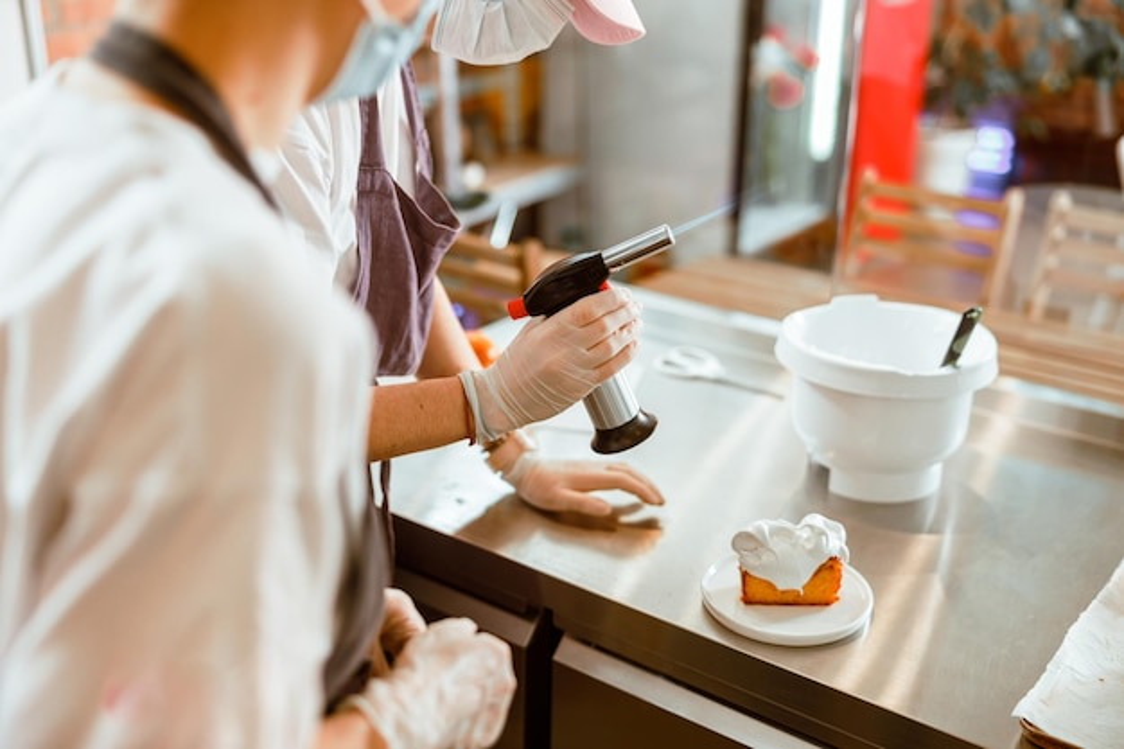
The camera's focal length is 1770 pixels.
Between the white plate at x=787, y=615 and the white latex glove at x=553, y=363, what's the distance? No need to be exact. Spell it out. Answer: one foot
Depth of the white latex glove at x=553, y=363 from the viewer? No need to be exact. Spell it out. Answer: five feet
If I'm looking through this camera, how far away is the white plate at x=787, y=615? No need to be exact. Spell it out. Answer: five feet
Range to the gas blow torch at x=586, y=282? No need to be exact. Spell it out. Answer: five feet
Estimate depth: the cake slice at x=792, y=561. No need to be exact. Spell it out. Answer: five feet
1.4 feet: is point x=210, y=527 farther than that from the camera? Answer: yes
